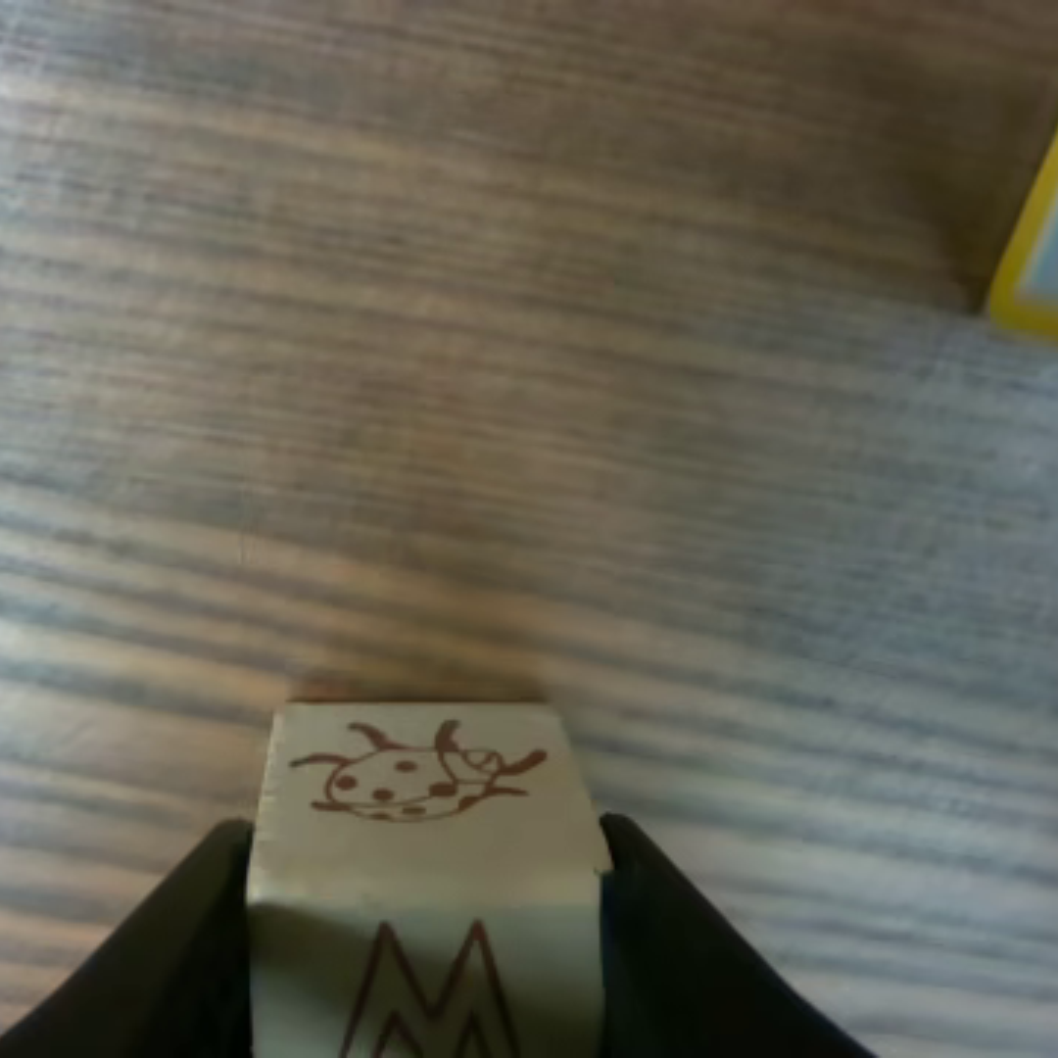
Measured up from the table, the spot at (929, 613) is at 0 millimetres.
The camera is 91 millimetres above the table.
